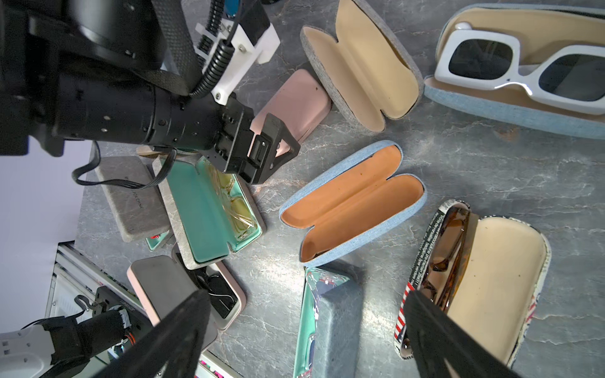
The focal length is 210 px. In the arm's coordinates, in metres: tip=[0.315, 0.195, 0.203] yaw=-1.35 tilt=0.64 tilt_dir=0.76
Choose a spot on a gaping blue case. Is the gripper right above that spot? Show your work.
Gaping blue case: at (354, 202)
Where the gripper would land: (352, 245)
Offset right in the image: about -0.005 m
Offset up in the image: about 0.042 m
Image right, in the arm's axes = (cos(yaw), sin(yaw)) = (cos(-1.35), sin(-1.35)) = (0.219, -0.976)
Image up, in the arm's axes = (-sin(yaw), cos(yaw)) = (0.976, 0.219)
Move = offset right * image right + offset up * image up = -0.005 * (0.219, -0.976) + 0.042 * (0.976, 0.219) = (0.040, 0.014) m
New position = tip + move = (0.315, 0.195) + (0.040, 0.014) = (0.355, 0.209) m
Distance to move = sqrt(0.040^2 + 0.014^2) = 0.042 m
Lined up (within 0.02 m)? 0.042 >= 0.02, so no
